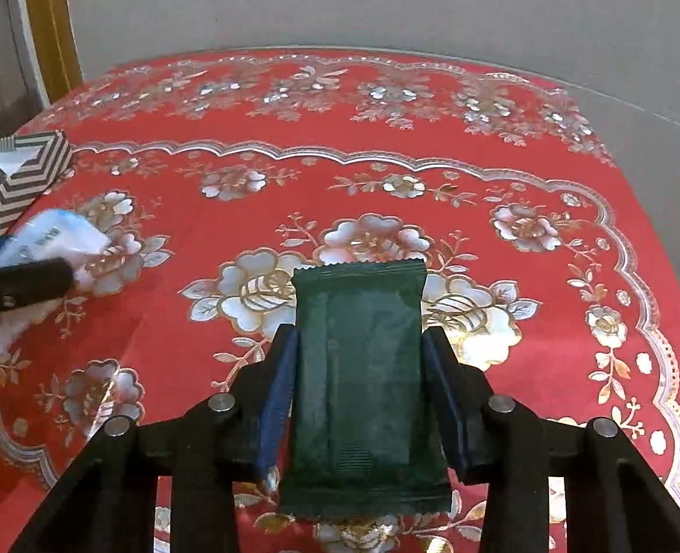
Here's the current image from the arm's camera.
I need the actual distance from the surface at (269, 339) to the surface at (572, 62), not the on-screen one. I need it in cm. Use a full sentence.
Measured point to point, the surface at (269, 339) and the surface at (572, 62) are 59.4 cm apart.
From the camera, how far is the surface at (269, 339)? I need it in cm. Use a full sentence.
In camera coordinates, the surface at (269, 339) has a depth of 15.9 cm.
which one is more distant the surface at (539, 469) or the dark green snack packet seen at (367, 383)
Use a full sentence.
Between the dark green snack packet seen at (367, 383) and the surface at (539, 469), the one that lies farther from the camera is the dark green snack packet seen at (367, 383).
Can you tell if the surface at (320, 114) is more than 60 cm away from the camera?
No.
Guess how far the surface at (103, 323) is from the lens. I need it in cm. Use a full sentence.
Seen from the camera, the surface at (103, 323) lies at a depth of 16.3 cm.
